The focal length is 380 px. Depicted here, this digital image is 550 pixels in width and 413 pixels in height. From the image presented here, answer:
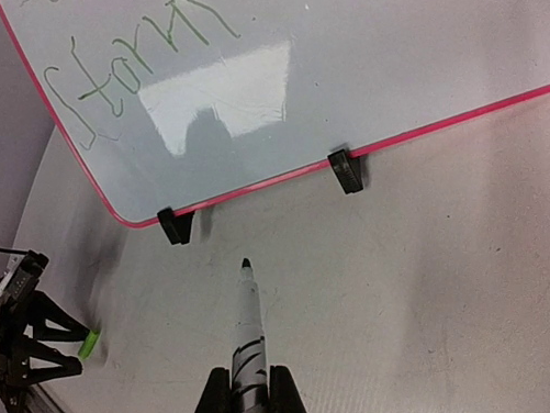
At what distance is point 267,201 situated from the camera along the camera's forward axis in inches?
12.93

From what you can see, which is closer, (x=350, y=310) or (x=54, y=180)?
(x=350, y=310)

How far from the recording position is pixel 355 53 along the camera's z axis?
22.9 cm

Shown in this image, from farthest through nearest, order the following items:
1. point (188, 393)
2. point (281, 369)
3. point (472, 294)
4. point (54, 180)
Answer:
point (54, 180) > point (188, 393) > point (472, 294) > point (281, 369)

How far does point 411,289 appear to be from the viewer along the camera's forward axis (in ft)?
0.791

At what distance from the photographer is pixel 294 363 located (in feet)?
0.876

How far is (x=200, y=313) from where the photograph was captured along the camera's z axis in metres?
0.328

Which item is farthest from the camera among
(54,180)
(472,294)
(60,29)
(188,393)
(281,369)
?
(54,180)

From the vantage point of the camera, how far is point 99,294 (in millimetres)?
417

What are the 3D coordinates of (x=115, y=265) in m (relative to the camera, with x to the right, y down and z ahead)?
(-0.187, 0.071, 0.416)

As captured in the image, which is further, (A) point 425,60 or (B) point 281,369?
(A) point 425,60

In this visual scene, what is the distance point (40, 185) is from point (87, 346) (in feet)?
1.315

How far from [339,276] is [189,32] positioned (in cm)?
20.3

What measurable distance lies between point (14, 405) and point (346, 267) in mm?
543

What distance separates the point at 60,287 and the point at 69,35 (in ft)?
1.219

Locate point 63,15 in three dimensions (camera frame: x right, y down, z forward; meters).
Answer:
(-0.163, -0.148, 0.235)

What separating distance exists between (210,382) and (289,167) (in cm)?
21.1

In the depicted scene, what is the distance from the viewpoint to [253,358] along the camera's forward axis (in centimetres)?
10.1

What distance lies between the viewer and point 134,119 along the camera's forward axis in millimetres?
276

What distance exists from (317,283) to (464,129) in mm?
160

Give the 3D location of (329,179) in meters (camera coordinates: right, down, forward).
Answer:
(0.044, -0.021, 0.301)

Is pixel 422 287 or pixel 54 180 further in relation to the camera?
pixel 54 180

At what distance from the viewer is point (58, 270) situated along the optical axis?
49.3 centimetres
